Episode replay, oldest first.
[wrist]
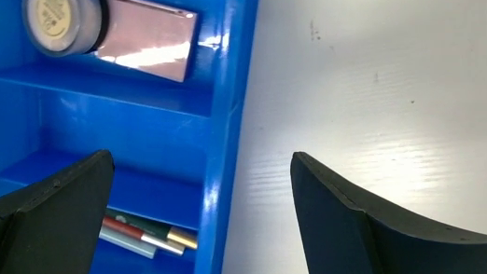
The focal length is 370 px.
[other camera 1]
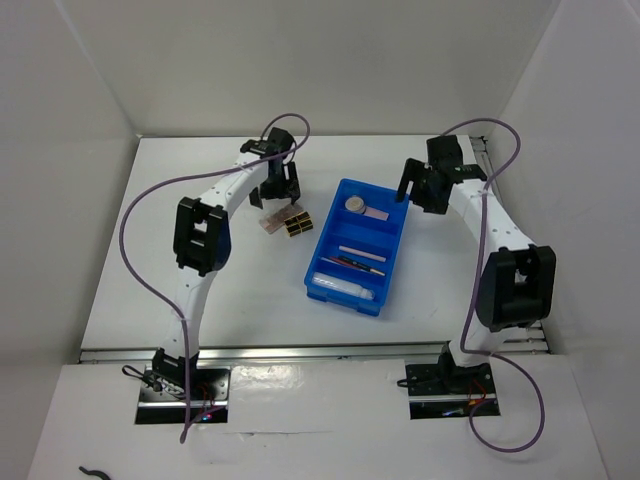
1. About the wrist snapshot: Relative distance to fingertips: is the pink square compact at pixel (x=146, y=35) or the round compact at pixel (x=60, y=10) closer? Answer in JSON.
{"value": "pink square compact"}
